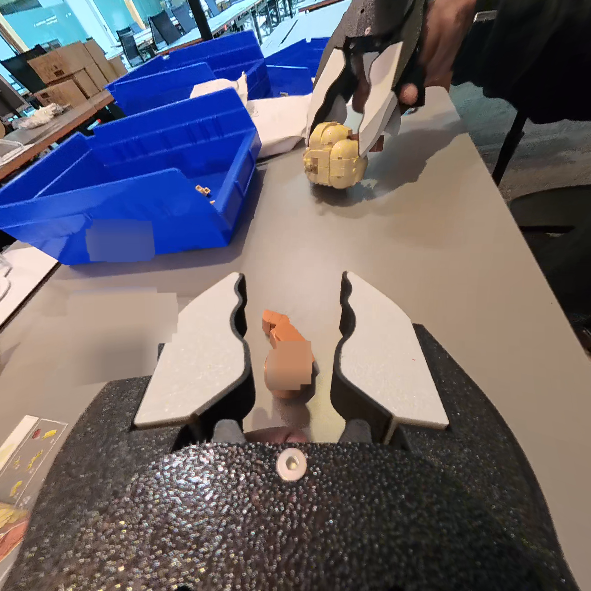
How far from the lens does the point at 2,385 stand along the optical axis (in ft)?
0.833

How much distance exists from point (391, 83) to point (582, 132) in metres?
2.109

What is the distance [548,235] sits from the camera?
1.094ft

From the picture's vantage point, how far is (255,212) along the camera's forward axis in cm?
33.0

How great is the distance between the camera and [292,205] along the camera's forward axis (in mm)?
320

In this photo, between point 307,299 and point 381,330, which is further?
point 307,299

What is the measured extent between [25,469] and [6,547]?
0.251 ft

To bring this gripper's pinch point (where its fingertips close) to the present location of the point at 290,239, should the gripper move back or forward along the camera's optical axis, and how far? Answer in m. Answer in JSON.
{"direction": "forward", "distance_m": 0.140}

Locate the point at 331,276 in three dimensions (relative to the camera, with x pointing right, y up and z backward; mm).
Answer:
(34, 18, -236)

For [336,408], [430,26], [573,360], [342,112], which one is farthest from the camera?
[342,112]

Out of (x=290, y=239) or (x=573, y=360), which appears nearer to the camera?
(x=573, y=360)

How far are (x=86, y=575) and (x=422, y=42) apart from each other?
13.92 inches

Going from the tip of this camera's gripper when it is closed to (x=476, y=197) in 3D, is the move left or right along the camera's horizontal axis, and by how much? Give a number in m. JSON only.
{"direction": "right", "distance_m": 0.185}

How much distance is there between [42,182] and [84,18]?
7130 mm

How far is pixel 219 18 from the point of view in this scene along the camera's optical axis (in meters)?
3.581

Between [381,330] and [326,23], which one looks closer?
[381,330]

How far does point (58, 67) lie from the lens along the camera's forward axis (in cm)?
178.7

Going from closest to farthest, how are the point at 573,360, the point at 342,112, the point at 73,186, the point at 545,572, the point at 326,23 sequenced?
the point at 545,572 → the point at 573,360 → the point at 342,112 → the point at 73,186 → the point at 326,23

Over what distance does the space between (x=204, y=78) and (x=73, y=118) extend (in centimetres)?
177.5

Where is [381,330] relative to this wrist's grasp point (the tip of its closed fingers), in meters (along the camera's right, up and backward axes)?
(0.031, -0.023, 0.055)

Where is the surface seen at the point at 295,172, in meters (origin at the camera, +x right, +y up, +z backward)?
(-0.001, 0.182, -0.367)

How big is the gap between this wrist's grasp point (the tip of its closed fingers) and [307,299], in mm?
87

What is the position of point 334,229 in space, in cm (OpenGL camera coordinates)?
(4.3, 7.3, -27.4)

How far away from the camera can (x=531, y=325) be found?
0.170 meters

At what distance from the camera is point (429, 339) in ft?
0.277

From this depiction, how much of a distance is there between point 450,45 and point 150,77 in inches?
21.02

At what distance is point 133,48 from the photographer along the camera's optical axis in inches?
167.07
